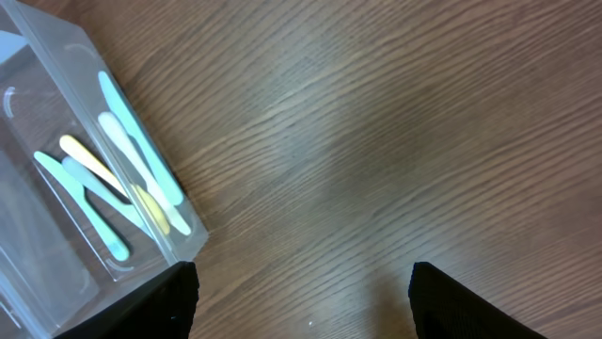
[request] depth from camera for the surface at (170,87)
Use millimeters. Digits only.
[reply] 353
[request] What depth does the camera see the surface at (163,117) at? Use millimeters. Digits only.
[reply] 362
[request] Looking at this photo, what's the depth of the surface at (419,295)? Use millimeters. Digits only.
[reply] 88
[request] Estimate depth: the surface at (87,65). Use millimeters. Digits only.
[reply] 325
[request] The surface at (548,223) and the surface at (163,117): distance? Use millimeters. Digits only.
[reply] 456
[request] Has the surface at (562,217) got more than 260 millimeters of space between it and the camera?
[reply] Yes.
